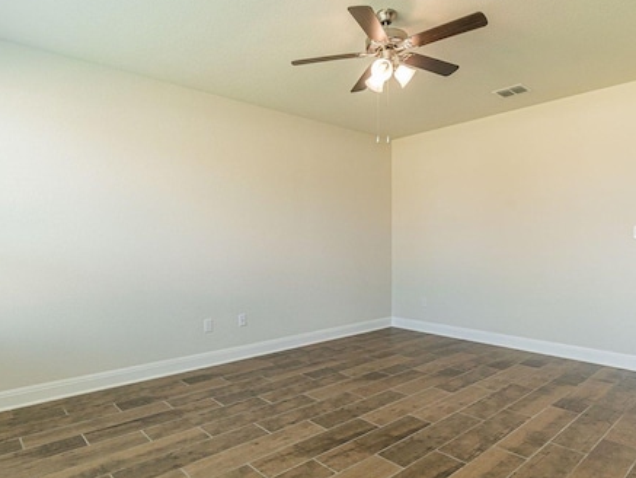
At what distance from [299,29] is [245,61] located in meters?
0.70

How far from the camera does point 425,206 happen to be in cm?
558

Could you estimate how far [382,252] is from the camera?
5.83m

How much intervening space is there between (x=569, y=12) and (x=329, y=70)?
176cm

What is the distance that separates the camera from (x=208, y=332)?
4.12m

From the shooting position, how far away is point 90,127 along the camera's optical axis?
3468 millimetres

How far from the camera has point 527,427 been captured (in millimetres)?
2698

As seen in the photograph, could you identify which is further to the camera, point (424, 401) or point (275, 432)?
point (424, 401)

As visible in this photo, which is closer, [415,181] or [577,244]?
[577,244]

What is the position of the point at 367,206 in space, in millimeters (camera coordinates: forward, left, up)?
(5643, -664, 437)

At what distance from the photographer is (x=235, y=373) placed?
386 cm

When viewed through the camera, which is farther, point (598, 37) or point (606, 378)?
point (606, 378)

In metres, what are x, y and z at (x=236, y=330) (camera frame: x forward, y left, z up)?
(4.33, 0.84, -0.93)

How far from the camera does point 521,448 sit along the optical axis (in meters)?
2.43

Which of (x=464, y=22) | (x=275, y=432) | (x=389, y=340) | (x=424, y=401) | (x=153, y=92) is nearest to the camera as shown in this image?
(x=464, y=22)

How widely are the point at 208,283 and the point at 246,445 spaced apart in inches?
75.6

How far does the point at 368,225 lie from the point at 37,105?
381 cm

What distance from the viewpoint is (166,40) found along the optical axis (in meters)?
3.07

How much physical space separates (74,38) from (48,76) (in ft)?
1.42

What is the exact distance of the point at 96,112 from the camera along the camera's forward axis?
11.5ft

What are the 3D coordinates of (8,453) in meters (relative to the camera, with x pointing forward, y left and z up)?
(2.45, 1.80, -1.24)

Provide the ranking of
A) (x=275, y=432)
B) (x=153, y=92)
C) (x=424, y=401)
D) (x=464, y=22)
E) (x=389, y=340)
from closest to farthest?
1. (x=464, y=22)
2. (x=275, y=432)
3. (x=424, y=401)
4. (x=153, y=92)
5. (x=389, y=340)

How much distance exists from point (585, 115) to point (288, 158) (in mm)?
3057
